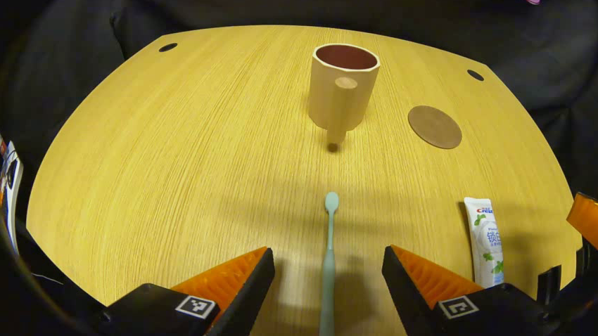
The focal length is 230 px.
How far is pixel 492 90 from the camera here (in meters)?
0.347

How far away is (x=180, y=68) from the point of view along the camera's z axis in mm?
350

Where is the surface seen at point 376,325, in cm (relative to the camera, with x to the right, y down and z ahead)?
(5.8, 15.3, 13.8)

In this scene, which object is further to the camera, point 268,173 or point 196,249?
point 268,173

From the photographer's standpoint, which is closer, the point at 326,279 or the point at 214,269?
the point at 214,269

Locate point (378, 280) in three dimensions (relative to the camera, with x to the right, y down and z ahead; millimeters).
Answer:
(64, 112, 163)

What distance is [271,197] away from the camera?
0.213 m

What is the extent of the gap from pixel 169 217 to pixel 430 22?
2.323ft

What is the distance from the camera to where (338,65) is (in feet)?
0.803

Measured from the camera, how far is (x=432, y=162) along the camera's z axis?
0.234 m

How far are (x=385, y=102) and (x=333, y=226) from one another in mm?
214

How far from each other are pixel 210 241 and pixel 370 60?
0.268m

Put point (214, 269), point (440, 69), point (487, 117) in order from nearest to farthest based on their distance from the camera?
point (214, 269) → point (487, 117) → point (440, 69)

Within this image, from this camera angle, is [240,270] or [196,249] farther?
[196,249]

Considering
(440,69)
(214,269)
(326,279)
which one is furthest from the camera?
(440,69)

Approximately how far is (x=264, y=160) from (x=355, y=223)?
0.117m

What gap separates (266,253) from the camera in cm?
14.3

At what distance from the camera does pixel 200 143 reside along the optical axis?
0.250 m

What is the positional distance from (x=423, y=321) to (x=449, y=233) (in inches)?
6.13

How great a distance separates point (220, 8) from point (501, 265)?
0.803m

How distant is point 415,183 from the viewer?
21.8cm

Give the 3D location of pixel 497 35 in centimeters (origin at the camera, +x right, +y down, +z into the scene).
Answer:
(55.1, -44.3, 33.7)

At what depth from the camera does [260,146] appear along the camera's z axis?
247 millimetres
